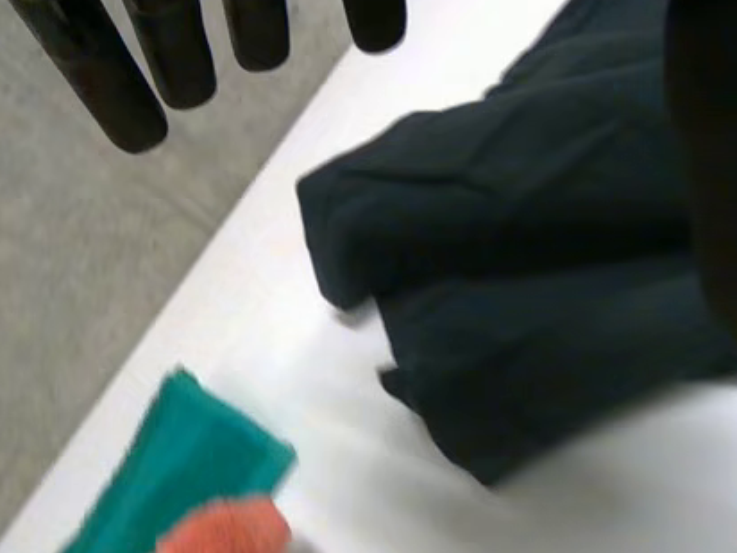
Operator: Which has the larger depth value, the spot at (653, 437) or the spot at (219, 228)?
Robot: The spot at (219, 228) is further.
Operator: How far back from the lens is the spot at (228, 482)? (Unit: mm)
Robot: Close to 360 mm.
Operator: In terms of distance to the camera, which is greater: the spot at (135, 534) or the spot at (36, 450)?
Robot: It would be the spot at (36, 450).
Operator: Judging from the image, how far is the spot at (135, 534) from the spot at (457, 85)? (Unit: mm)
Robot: It comes to 350 mm.
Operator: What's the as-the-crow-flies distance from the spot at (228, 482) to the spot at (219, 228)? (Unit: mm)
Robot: Looks like 346 mm.
